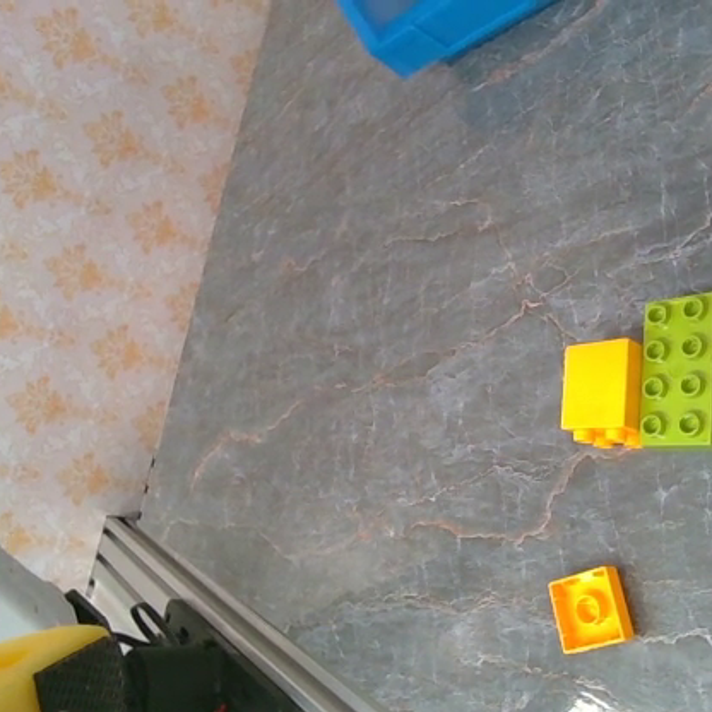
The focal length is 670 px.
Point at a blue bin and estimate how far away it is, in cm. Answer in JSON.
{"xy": [411, 35], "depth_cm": 41.2}
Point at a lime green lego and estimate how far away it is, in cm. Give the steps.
Pixel: (688, 329)
Edges: (684, 447), (688, 296)
Apparent size = sqrt((688 - 684)**2 + (447 - 296)**2) = 151 px
Real size ~ 6.3 cm
Depth = focal length * real size / apparent size = 670 * 6.3 / 151 = 28.0 cm
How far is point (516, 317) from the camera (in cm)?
37.2
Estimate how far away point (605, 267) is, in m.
0.336
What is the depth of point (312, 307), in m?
0.525
